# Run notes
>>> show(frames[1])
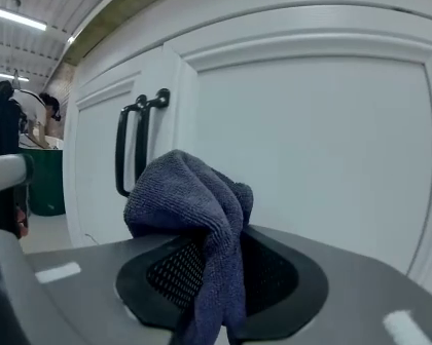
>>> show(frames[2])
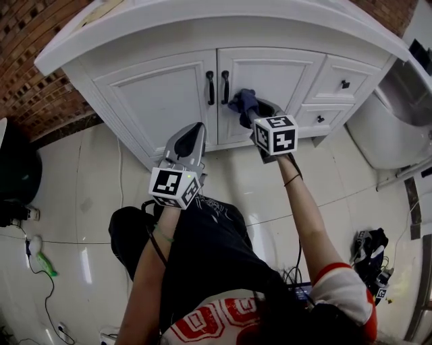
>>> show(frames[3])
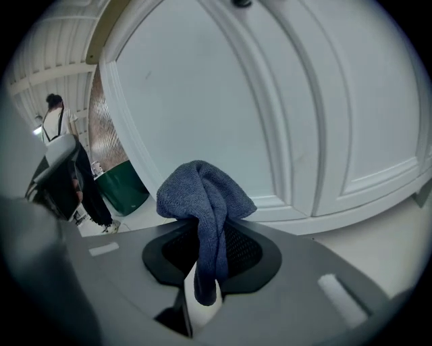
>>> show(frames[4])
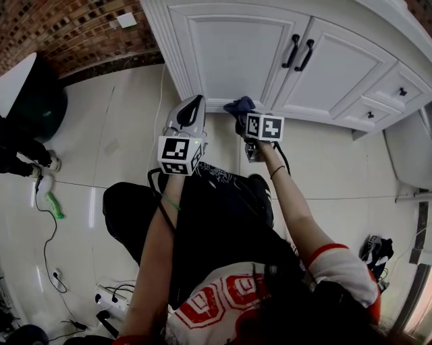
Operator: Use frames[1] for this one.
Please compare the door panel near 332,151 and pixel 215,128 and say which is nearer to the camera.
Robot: The door panel near 332,151 is the nearer one.
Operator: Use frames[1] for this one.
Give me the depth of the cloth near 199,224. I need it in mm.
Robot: Maybe 86mm.
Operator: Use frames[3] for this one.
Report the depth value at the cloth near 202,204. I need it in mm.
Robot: It's roughly 89mm from the lens.
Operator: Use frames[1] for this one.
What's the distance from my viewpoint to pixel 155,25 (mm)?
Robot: Around 139mm.
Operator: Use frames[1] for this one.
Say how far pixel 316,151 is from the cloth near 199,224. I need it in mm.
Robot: Close to 87mm.
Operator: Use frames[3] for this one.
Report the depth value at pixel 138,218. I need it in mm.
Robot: About 815mm.
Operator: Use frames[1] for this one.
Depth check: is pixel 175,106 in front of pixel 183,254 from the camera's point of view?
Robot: No
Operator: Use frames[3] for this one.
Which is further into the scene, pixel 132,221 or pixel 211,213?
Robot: Pixel 132,221 is farther.
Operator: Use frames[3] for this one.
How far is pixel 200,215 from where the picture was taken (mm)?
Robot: About 84mm from the camera.
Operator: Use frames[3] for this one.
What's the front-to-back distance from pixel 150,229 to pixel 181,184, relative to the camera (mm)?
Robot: 34mm, approximately.
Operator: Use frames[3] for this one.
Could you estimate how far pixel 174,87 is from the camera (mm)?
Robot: Roughly 103mm.
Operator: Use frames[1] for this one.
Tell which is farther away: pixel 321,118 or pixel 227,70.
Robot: Probably pixel 227,70.
